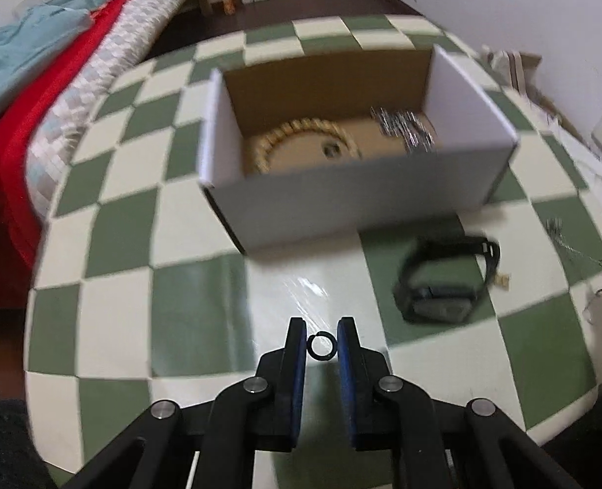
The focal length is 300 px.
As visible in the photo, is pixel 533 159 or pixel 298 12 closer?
pixel 533 159

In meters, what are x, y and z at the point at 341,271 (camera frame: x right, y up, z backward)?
(0.026, -0.017, -0.189)

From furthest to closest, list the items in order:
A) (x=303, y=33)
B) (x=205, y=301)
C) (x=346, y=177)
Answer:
(x=303, y=33)
(x=205, y=301)
(x=346, y=177)

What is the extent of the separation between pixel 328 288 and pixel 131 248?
0.159 m

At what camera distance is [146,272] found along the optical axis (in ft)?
0.669

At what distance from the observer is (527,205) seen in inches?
7.70

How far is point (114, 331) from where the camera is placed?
184 millimetres

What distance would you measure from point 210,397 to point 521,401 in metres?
0.193

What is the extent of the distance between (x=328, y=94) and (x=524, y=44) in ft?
3.335

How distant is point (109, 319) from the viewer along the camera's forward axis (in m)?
0.189

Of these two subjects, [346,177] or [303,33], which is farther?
[303,33]

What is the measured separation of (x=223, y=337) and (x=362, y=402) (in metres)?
0.123

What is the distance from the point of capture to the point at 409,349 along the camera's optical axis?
161 millimetres

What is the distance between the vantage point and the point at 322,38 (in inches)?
13.66

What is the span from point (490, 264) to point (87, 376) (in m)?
0.296

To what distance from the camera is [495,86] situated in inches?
10.84

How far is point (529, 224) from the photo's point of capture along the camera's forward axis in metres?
0.188

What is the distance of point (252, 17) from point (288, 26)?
161.3cm

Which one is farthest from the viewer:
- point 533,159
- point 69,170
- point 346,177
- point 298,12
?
point 298,12

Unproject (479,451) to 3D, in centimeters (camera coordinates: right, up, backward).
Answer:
(3.8, -4.6, -4.6)

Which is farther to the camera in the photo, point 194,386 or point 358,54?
point 358,54

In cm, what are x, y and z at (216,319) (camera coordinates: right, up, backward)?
(-5.4, -4.7, -18.2)

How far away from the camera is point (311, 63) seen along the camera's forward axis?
20.4 cm
